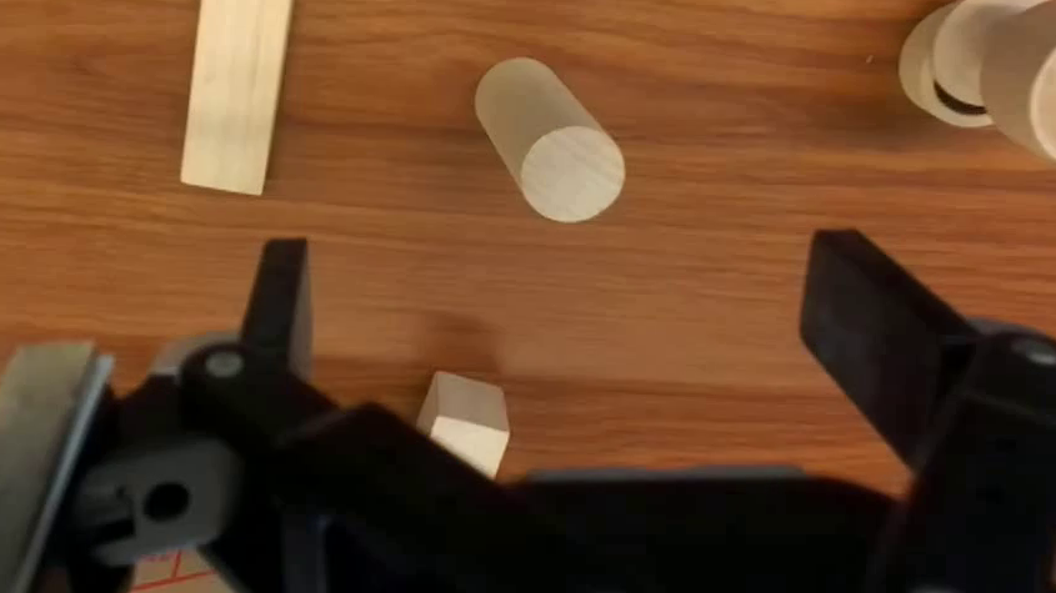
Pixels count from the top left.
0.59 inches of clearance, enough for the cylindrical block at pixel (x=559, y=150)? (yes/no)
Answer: No
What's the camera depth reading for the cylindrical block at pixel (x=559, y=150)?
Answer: 10.6 inches or so.
